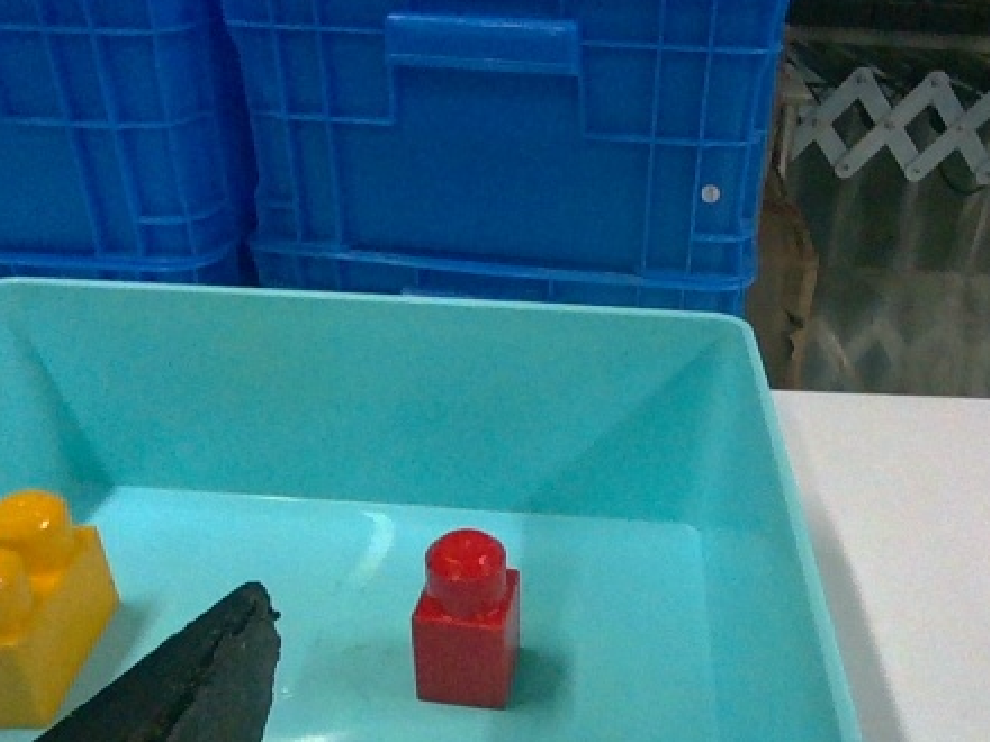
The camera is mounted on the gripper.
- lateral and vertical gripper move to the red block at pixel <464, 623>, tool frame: 46 mm left, then 130 mm down
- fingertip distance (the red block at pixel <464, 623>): 195 mm
